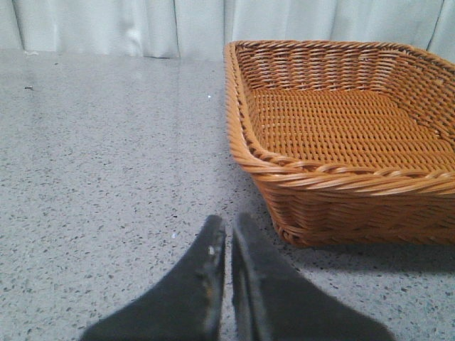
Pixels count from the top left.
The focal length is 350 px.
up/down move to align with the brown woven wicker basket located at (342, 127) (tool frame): 2.5 centimeters down.
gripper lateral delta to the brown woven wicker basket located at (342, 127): 11.8 centimeters to the right.
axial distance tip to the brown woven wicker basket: 24.1 centimeters.
